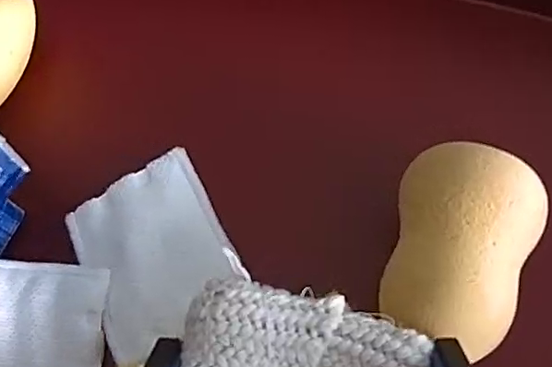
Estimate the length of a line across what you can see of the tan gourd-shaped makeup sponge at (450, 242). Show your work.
Actual size ≈ 3.2 cm
Edges: (399, 225), (523, 267)
Size in pixels = sqrt((523 - 399)^2 + (267 - 225)^2) = 131 px
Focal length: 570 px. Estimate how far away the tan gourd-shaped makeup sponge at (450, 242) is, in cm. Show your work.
Depth = focal length * actual size / size in pixels = 570 * 3.2 / 131 = 13.9 cm
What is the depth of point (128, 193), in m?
0.18
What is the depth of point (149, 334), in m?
0.16
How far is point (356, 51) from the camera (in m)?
0.19
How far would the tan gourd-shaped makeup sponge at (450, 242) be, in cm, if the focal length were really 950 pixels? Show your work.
Depth = focal length * actual size / size in pixels = 950 * 3.2 / 131 = 23.2 cm
